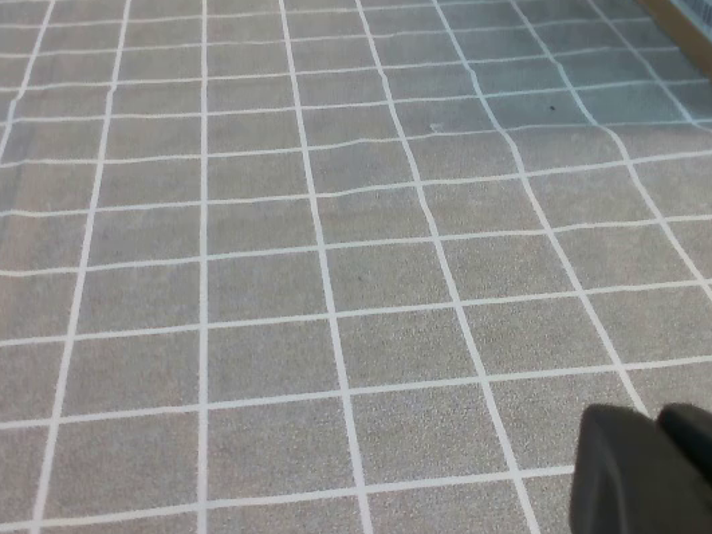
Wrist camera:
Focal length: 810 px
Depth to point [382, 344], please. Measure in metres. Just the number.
0.290

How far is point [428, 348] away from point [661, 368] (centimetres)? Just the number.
8.0

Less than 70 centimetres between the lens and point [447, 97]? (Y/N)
Y

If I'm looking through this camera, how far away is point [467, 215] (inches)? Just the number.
13.7

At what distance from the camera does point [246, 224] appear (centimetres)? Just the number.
34.3

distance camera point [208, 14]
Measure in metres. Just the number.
0.500

